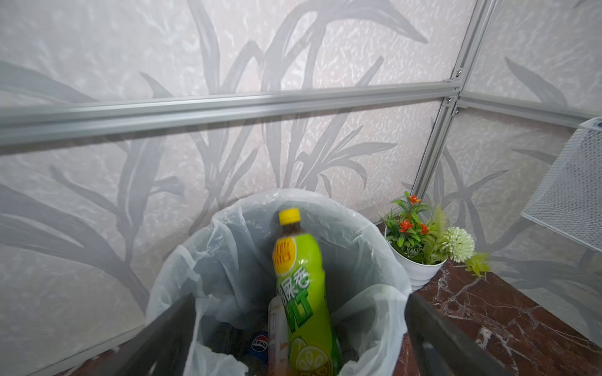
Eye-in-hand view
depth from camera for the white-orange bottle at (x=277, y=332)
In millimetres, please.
From where the picture was taken, the white-orange bottle at (x=277, y=332) is about 273 mm away.
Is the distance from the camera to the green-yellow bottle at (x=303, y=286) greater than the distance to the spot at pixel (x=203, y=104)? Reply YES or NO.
NO.
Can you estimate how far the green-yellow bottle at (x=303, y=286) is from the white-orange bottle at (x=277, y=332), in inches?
The actual distance between the white-orange bottle at (x=277, y=332) and the green-yellow bottle at (x=303, y=286) is close to 3.4 in.
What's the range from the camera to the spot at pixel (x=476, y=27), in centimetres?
The spot at pixel (x=476, y=27) lies at roughly 49.9 cm from the camera.
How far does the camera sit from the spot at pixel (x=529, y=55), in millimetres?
From the viewpoint of this photo, the spot at pixel (x=529, y=55) is 452 mm away.
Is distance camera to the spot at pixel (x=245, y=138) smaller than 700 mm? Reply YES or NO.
YES.
